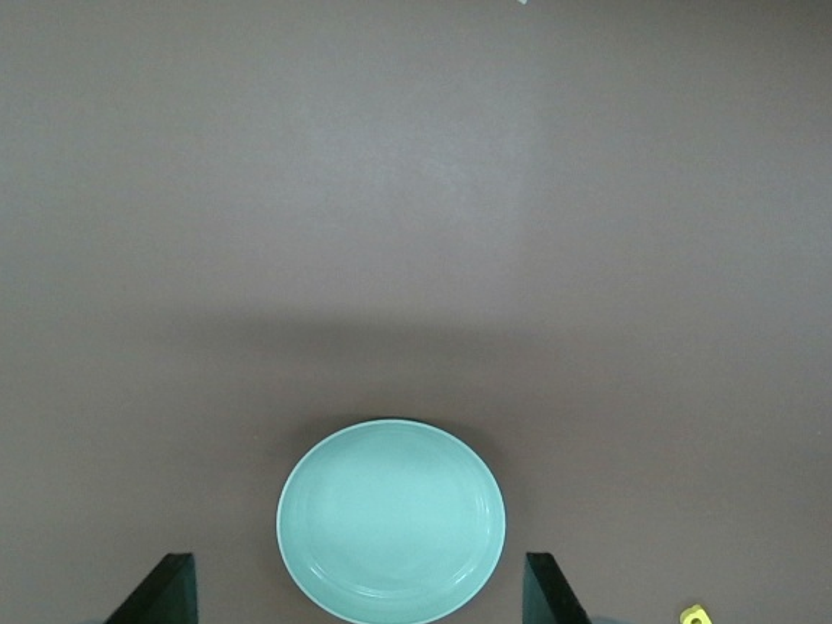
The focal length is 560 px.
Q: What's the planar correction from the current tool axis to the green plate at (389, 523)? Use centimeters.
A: 0.4 right, 12.1 down
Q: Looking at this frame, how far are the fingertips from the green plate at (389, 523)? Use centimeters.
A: 35.4
